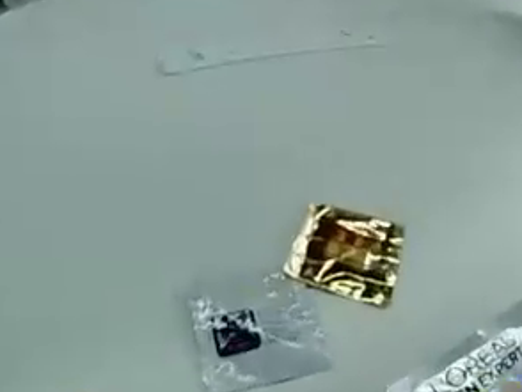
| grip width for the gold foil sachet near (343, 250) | 2.5 inches |
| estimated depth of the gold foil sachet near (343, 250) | 8.7 inches |
